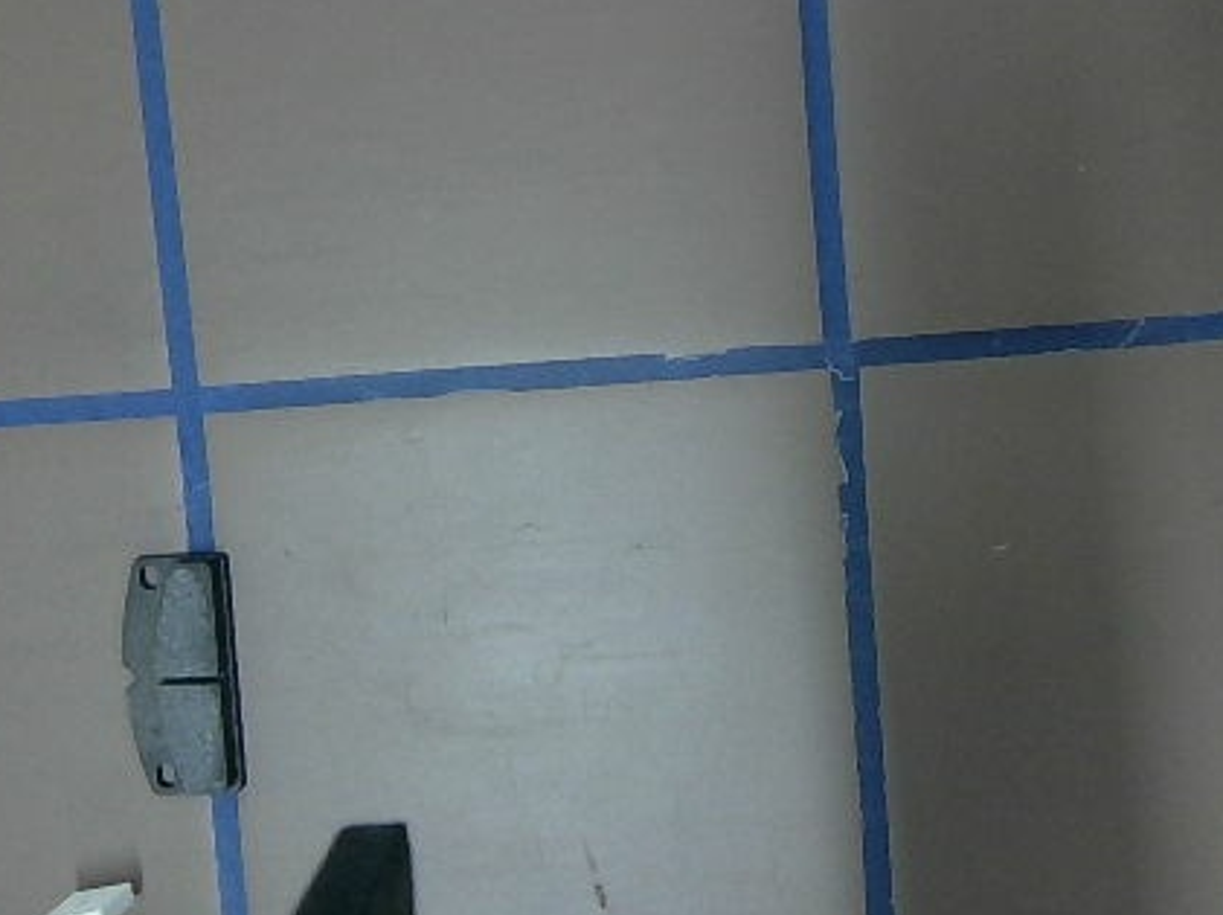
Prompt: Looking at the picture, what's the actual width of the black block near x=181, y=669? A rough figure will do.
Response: 40 millimeters

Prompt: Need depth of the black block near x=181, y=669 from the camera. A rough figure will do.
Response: 491 millimeters

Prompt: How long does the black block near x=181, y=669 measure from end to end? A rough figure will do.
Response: 89 millimeters

